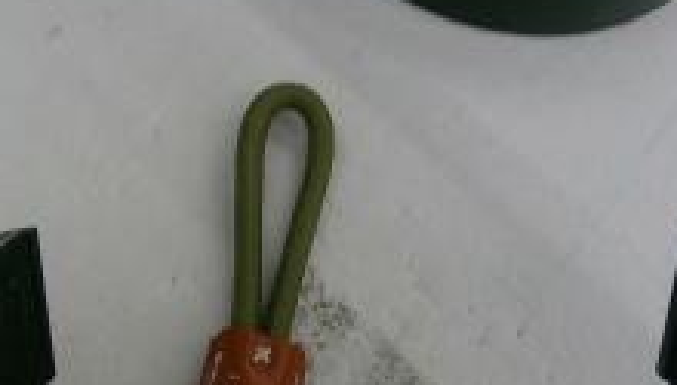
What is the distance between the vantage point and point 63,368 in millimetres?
153

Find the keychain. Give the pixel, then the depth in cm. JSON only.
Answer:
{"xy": [263, 321], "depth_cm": 16.1}

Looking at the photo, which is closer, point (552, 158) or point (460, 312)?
point (460, 312)

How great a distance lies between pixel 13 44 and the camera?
0.183 metres

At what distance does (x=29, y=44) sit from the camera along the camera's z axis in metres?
0.184

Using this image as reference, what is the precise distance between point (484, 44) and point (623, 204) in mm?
61

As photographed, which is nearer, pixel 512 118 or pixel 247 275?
pixel 247 275

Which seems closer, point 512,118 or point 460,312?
point 460,312

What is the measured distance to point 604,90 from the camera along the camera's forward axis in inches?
8.15

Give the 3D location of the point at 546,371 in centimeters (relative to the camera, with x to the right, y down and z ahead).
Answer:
(5.2, 4.5, 17.1)

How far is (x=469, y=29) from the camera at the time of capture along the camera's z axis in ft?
0.682

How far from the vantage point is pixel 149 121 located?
181 mm

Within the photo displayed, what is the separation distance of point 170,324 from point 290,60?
83mm

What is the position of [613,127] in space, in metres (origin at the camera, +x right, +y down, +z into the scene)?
(0.079, -0.018, 0.202)

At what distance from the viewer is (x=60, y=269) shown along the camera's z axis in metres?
0.162

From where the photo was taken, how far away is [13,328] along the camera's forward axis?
7.8cm

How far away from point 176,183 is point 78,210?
1.04 inches

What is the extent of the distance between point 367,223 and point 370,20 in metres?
0.064
